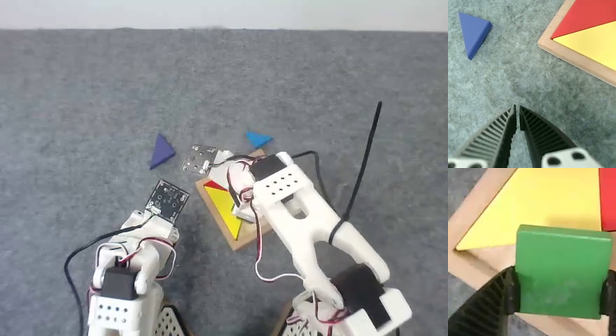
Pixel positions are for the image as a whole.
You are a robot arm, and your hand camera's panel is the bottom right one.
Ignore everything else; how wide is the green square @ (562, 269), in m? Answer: 0.038
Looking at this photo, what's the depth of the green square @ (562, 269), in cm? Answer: 12.4
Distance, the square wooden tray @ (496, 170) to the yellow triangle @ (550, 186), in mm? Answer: 27
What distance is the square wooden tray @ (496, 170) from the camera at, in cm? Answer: 14.2
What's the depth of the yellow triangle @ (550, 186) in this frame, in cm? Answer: 14.6
